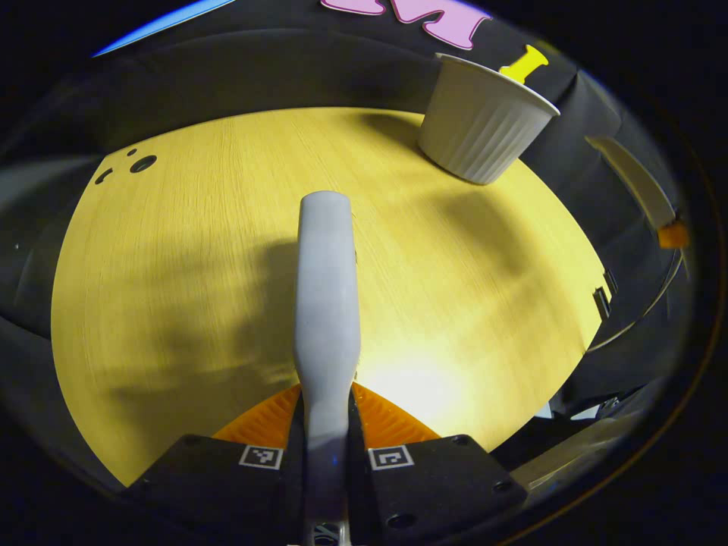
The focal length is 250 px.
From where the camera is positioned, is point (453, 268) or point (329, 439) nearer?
point (329, 439)

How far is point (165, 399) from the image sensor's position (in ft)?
0.412

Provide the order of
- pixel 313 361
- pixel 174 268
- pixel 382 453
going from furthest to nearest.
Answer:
pixel 174 268
pixel 313 361
pixel 382 453

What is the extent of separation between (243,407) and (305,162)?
30.9cm

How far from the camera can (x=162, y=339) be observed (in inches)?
5.85

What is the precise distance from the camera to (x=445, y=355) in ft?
0.692

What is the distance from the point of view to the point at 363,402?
0.109m

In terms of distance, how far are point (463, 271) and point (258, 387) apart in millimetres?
241

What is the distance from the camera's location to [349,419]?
94mm

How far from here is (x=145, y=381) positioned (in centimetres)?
12.6

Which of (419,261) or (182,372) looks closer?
(182,372)

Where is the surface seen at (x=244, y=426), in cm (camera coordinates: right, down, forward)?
(-4.8, 7.6, 7.6)

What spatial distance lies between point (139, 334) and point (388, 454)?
0.742 feet

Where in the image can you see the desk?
(183, 265)

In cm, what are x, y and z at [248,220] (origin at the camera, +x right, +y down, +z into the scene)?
(-11.3, -6.1, 21.6)

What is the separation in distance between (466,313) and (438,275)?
55 millimetres

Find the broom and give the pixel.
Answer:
(326, 303)

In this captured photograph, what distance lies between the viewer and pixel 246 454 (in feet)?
0.174

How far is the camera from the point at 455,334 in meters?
0.223
